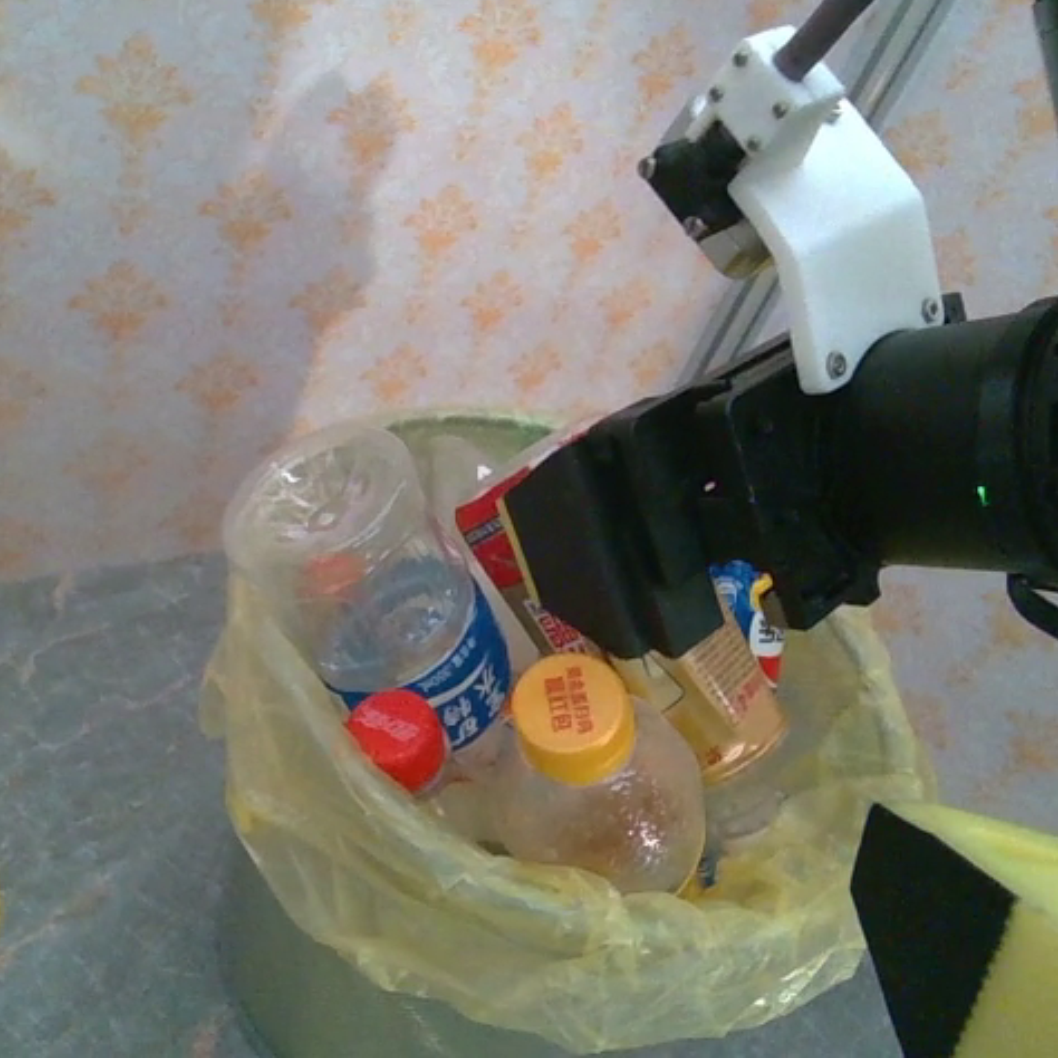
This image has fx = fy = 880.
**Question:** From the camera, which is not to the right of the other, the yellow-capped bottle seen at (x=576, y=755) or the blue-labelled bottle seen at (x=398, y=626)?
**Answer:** the blue-labelled bottle

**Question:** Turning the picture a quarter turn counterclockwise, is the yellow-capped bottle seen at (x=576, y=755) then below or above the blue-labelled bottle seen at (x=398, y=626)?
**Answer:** above

